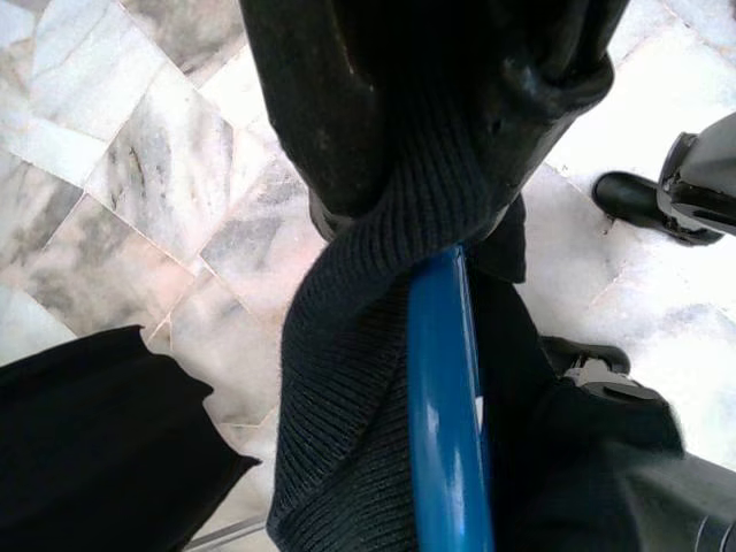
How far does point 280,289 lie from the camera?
892 mm

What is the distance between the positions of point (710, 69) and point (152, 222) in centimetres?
100.5

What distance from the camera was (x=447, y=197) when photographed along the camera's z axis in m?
0.065

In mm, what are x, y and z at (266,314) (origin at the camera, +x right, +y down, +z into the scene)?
(-205, 60, 905)

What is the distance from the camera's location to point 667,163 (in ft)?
1.328

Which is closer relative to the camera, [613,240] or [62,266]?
[613,240]

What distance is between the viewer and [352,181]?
0.223 feet

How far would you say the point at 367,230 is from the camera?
0.228 feet

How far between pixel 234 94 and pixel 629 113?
68.7 centimetres

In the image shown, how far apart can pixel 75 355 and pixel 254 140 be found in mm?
501

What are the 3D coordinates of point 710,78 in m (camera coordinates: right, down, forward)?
(0.493, -0.298, 0.662)

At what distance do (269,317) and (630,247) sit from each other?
64.4 centimetres

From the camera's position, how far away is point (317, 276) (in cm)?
7.9

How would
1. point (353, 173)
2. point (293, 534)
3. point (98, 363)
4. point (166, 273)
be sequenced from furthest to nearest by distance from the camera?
point (166, 273) > point (98, 363) > point (293, 534) > point (353, 173)

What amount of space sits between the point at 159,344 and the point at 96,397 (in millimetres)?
218

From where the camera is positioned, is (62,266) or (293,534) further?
(62,266)

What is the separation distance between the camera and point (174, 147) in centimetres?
91.8

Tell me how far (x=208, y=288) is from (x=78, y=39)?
0.591 m

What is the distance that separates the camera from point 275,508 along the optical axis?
0.351 feet

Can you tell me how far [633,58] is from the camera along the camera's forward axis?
68.2cm

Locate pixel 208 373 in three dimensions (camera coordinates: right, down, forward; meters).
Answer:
(-0.337, 0.186, 0.953)

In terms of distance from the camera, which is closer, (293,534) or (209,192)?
(293,534)

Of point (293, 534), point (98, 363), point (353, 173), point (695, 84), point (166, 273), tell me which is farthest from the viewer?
point (166, 273)
